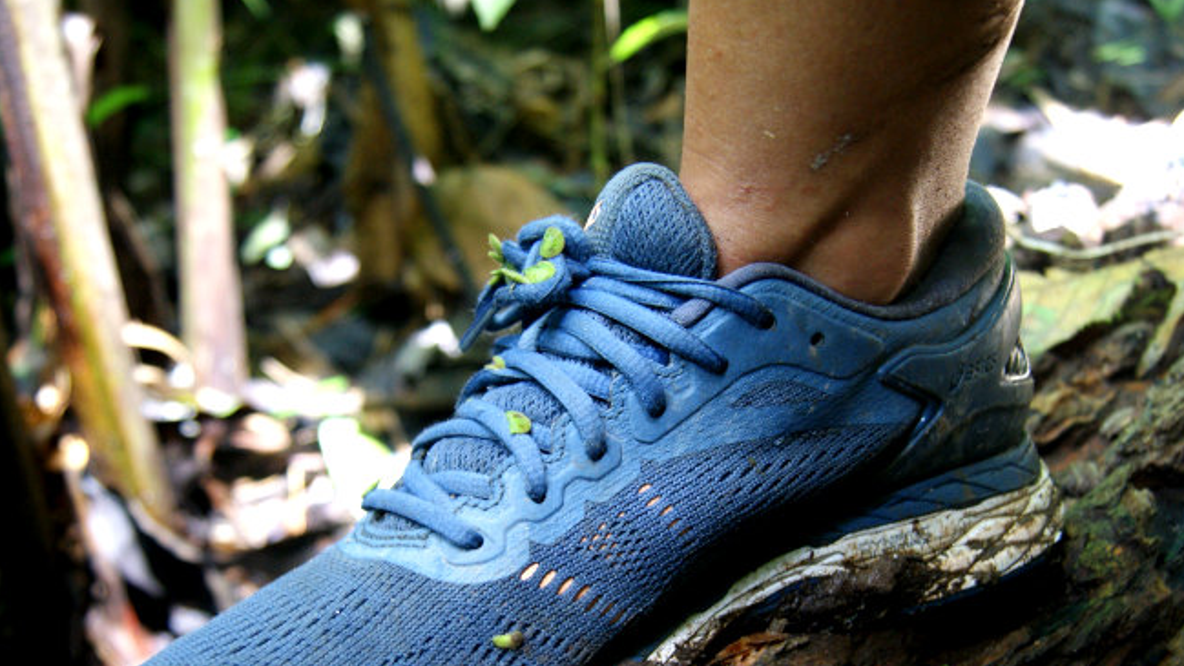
Compute the depth of the shoe tongue @ (617, 234) in camera coordinates.
A. 0.150 m
B. 0.227 m
C. 0.100 m
D. 0.343 m
Answer: D. 0.343 m
What distance separates the blue sneaker @ (584, 539) from the camera?
A. 0.197 m
B. 0.332 m
C. 0.559 m
D. 0.117 m
Answer: B. 0.332 m
How far off is the spot at pixel (900, 385) from whoever took this picture?
A. 0.236 m
B. 0.351 m
Answer: B. 0.351 m
More than 0.7 m between the camera and the spot at pixel (564, 356)?
A. No
B. Yes
Answer: A. No
Say the depth of the spot at pixel (750, 438).
A. 0.342 m
B. 0.157 m
C. 1.617 m
D. 0.744 m
Answer: A. 0.342 m
